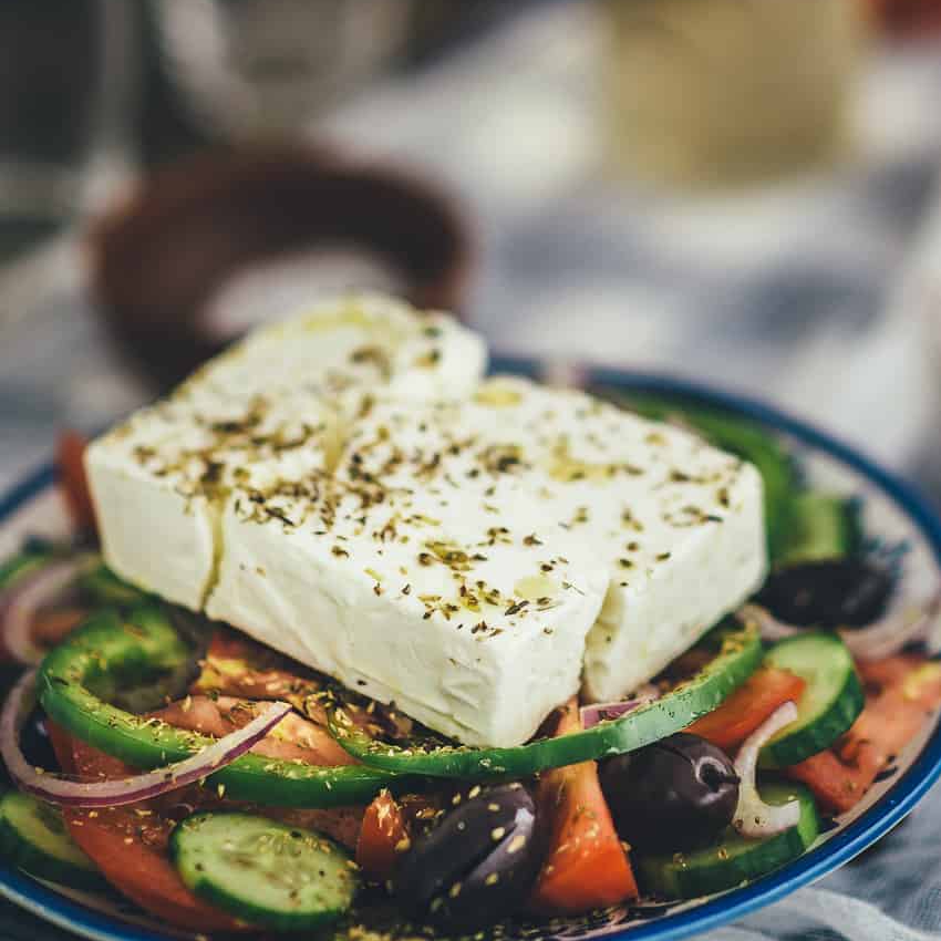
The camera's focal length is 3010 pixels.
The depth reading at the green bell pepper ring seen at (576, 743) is 52.3 centimeters.
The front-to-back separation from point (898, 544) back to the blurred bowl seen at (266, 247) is 15.2 centimeters.
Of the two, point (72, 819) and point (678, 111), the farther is point (678, 111).
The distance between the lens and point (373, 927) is 50.7 centimeters.
